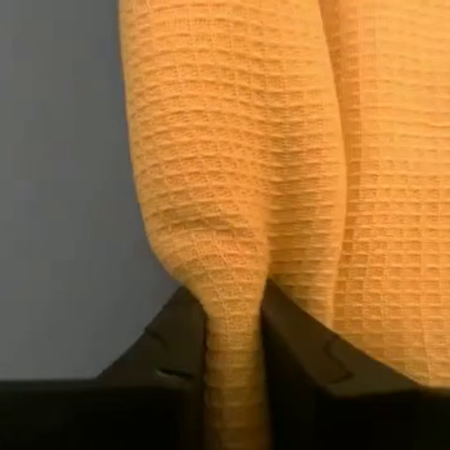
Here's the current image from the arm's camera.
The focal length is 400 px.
### From the wrist camera view, how far is the orange-yellow towel located at column 360, row 131 from the fingertips? Use a full sentence.
The distance from the fingertips to the orange-yellow towel located at column 360, row 131 is 5.5 centimetres.

